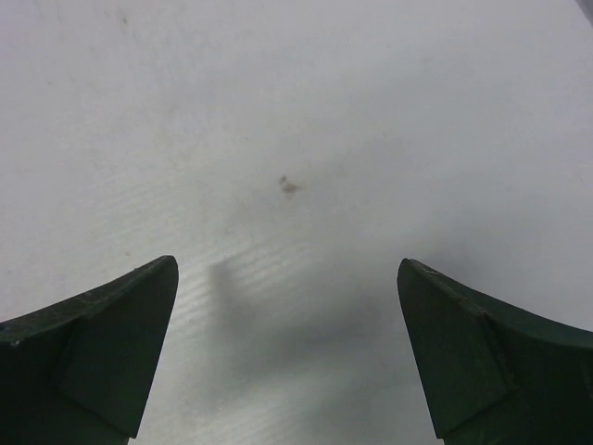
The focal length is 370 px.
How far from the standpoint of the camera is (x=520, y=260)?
0.174 meters

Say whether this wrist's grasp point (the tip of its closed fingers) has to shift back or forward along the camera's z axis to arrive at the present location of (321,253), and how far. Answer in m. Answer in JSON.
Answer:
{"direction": "forward", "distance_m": 0.031}

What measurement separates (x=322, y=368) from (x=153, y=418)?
84 millimetres

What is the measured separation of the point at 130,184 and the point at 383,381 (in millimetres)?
160

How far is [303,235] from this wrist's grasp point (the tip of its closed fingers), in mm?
36

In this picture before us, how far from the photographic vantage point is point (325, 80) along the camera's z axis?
0.197 m

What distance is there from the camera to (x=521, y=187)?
180mm

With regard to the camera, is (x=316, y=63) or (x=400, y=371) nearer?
(x=400, y=371)

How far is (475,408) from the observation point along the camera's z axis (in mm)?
88

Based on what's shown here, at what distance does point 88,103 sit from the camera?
0.202 meters

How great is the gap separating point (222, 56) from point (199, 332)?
0.487ft

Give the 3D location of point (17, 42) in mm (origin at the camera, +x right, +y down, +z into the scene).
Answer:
(-163, -105, 212)

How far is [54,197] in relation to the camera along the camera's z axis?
194 millimetres

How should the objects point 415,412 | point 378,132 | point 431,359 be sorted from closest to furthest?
1. point 431,359
2. point 415,412
3. point 378,132

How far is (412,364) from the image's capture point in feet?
0.553

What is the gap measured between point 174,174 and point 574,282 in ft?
0.671

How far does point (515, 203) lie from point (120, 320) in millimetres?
180

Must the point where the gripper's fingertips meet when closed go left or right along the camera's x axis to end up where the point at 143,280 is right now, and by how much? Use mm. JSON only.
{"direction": "left", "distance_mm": 45}

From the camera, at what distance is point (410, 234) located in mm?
180

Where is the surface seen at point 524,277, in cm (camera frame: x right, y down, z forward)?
(11.0, 2.7, 17.3)

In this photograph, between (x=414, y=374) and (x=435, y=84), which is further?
(x=435, y=84)

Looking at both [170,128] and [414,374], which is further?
[170,128]

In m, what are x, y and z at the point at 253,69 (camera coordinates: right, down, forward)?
(-0.023, -0.084, 0.200)

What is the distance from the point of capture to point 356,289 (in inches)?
6.94

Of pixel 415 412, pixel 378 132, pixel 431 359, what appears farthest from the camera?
pixel 378 132

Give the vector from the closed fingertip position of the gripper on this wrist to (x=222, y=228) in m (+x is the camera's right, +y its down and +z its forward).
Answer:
(-0.034, -0.015, 0.036)

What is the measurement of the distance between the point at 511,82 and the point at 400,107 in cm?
6.0
